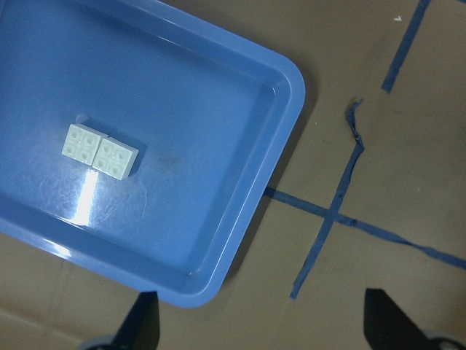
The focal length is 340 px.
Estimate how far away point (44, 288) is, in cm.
38.2
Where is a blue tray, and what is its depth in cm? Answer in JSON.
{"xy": [207, 102], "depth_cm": 34.0}
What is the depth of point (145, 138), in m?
0.350
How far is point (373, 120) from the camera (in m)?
0.336
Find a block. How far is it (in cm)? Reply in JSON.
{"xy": [115, 157], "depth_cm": 33.4}
